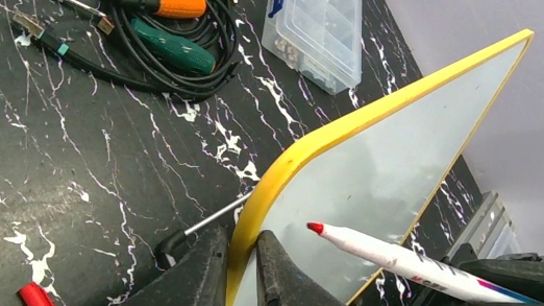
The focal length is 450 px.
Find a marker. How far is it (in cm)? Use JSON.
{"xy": [431, 274], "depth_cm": 16.0}
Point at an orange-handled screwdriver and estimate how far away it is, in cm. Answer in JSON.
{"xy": [176, 3], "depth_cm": 42.7}
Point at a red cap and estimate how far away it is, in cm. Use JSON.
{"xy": [32, 292], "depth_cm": 29.3}
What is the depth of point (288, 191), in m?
0.139
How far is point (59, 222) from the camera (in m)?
0.322
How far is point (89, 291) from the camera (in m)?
0.320
